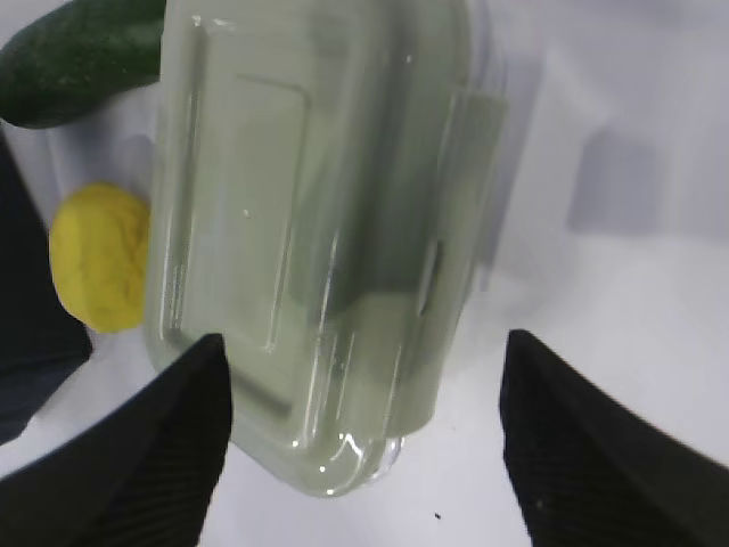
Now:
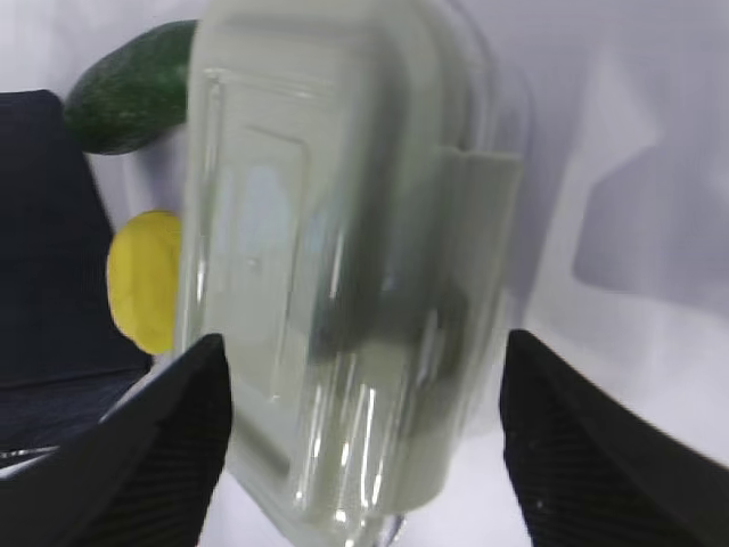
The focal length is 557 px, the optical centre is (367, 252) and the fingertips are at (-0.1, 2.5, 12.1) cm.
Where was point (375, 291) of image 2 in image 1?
[377, 243]
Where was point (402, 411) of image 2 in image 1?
[401, 357]
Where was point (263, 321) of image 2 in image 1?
[259, 274]
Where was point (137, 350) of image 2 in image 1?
[84, 331]
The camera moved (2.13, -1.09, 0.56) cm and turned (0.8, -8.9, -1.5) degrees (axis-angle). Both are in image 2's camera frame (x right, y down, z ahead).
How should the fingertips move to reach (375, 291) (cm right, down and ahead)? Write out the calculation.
In image 1: (377, 243)
Lens distortion: small
Without the rotation = (377, 243) rotated by (-0.8, 8.9, 1.5) degrees = (465, 252)
Shift in x = 465 − 375 = 90 px
Pixels from centre = 465 − 367 = 98 px
Depth = (focal length × move right − pixels from centre × move ahead) / shift = (557 × 2.13 − 98 × 0.56) / 90 = (1186.41 − 54.88) / 90 = 1131.53 / 90 = 12.6 cm
Right of the camera = (x − centre x) × depth / focal length = (375 − 367) × 12.6 / 557 = 0.2 cm
Down from the camera = (y − centre y) × depth / focal length = (291 − 252) × 12.6 / 557 = 0.9 cm
From the fingertips = (right, down, depth) − fingertips = (0.2, 0.9, 12.6) − (-0.1, 2.5, 12.1) = (0.3, -1.6, 0.5) cm
If I closed now, would that point be between the fingertips? maybe
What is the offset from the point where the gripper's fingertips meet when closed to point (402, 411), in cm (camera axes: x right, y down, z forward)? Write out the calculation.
In image 1: (401, 357)
Lens distortion: small
Without the rotation = (401, 357) rotated by (-0.8, 8.9, 1.5) degrees = (487, 369)
Shift in x = 487 − 402 = 85 px
Pixels from centre = 487 − 367 = 120 px
Depth = (focal length × move right − pixels from centre × move ahead) / shift = (557 × 2.13 − 120 × 0.56) / 85 = (1186.41 − 67.2) / 85 = 1119.21 / 85 = 13.2 cm
Right of the camera = (x − centre x) × depth / focal length = (402 − 367) × 13.2 / 557 = 0.8 cm
Down from the camera = (y − centre y) × depth / focal length = (411 − 252) × 13.2 / 557 = 3.8 cm
From the fingertips = (right, down, depth) − fingertips = (0.8, 3.8, 13.2) − (-0.1, 2.5, 12.1) = (0.9, 1.3, 1.1) cm
If I closed now, would that point be between the fingertips? maybe
